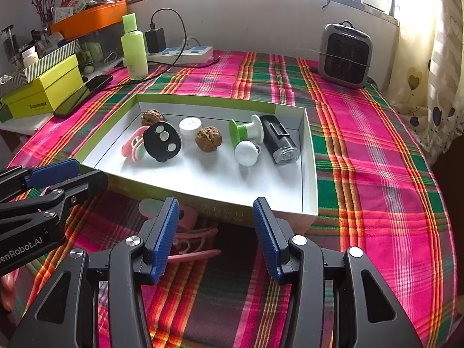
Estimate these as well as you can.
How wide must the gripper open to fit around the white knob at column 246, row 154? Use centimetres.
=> 2.5
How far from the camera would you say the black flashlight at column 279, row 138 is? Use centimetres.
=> 20.2
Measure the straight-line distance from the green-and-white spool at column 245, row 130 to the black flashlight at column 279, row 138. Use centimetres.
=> 3.7
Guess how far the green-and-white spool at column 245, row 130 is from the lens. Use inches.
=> 8.3
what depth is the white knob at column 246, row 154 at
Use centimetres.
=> 19.6
